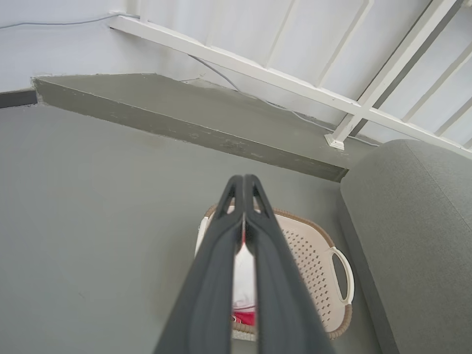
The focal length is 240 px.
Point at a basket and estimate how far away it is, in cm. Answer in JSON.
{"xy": [310, 244], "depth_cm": 53.1}
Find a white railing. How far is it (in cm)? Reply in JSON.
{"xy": [153, 32], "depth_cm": 67.3}
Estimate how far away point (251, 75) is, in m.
0.77
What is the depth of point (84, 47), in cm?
65.2
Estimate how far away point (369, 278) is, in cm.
53.5
